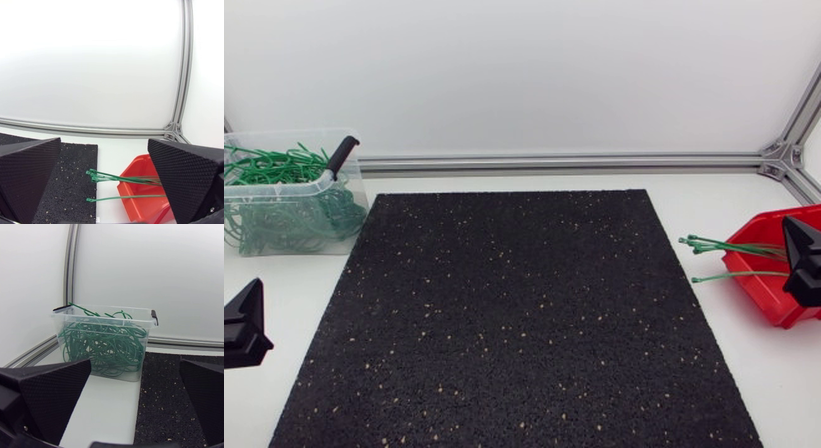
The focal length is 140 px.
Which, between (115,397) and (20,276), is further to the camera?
(20,276)

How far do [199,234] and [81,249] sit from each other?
562 mm

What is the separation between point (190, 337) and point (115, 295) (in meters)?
0.404

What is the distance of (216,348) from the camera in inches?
20.67

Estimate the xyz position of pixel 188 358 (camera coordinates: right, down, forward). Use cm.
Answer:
(27.4, 8.7, 45.2)

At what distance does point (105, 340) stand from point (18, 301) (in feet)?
1.025

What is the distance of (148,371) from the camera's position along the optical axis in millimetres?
395

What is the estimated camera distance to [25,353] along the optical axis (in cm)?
41.3

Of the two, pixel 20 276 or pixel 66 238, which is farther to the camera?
pixel 66 238

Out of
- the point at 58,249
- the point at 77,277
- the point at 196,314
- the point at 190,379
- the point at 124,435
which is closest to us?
the point at 190,379

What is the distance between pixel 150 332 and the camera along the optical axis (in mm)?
628

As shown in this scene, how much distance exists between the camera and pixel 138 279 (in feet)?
1.858

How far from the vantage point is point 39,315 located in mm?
487

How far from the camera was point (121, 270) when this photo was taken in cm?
57.3

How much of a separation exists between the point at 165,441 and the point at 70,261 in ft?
2.330

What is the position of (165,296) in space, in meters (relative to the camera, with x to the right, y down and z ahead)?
(0.230, -0.171, 0.560)

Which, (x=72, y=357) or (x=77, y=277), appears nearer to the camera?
(x=72, y=357)

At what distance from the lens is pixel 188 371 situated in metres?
0.086

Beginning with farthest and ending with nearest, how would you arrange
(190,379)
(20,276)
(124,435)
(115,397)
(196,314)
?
(196,314), (20,276), (115,397), (124,435), (190,379)

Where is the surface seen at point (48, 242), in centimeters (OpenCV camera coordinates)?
(-27.0, -35.2, 42.7)

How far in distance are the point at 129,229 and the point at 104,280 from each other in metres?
0.268

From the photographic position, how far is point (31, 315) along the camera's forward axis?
1.455 ft

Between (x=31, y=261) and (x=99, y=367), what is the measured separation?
41.7 cm
